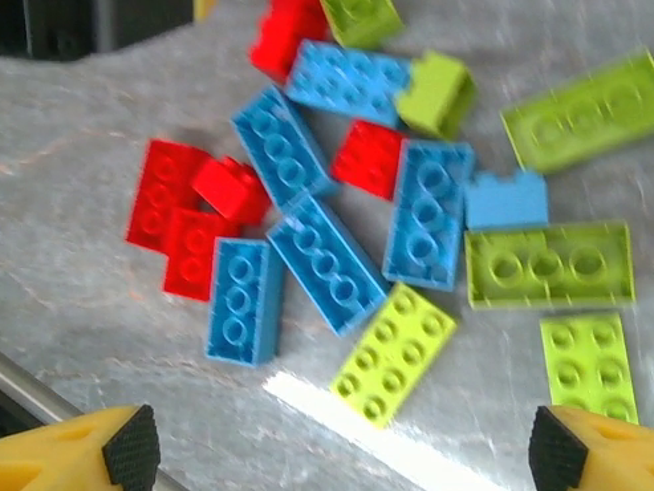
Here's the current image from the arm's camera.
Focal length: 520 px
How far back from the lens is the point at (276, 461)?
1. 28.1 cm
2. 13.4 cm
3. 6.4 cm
1. 28.1 cm
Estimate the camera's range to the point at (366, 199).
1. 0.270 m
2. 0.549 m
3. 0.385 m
1. 0.270 m
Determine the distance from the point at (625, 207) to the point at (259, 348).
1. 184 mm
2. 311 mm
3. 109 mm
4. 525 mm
1. 184 mm
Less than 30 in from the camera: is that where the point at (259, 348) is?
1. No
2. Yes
2. Yes
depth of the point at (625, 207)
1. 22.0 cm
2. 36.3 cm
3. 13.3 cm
1. 22.0 cm
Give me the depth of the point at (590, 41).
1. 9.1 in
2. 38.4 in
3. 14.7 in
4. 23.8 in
1. 9.1 in
